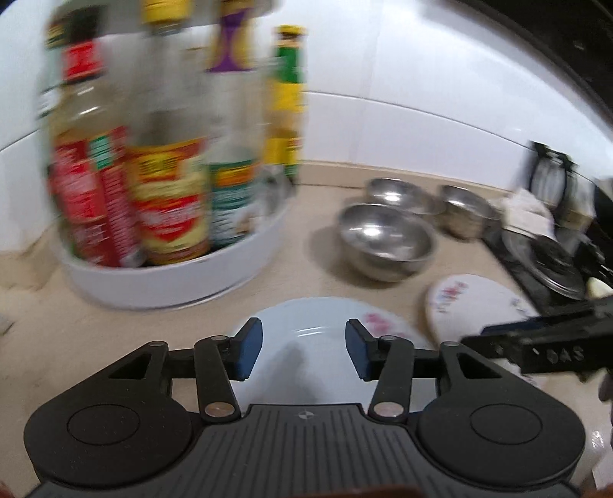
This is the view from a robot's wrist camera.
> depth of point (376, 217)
346 mm
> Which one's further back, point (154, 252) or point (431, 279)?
Point (431, 279)
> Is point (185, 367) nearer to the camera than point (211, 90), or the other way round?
Point (185, 367)
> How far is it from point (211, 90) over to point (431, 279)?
313 mm
